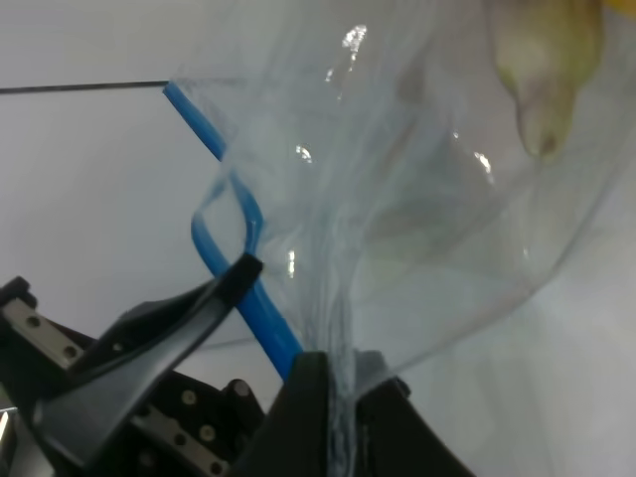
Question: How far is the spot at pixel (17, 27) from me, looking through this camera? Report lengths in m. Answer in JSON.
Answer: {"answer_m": 0.507}

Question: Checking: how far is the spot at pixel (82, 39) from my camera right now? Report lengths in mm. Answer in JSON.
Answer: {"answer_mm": 517}

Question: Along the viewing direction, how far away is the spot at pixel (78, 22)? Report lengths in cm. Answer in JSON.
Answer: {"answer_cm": 50.7}

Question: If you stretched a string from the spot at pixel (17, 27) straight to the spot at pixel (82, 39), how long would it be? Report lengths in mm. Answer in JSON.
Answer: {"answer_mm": 52}

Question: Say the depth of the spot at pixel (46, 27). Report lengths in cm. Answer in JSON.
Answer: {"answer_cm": 50.9}

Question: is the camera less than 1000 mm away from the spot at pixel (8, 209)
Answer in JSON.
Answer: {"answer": true}

